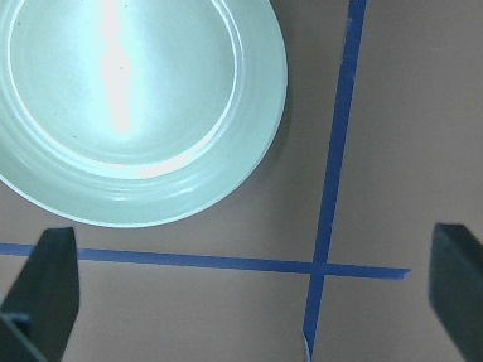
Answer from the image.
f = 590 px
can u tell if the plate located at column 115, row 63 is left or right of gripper In this image, the plate located at column 115, row 63 sits on the gripper's left.
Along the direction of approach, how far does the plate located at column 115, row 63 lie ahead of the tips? In the pointing direction, the distance still to close between the jaws and the plate located at column 115, row 63 is 20.1 cm.
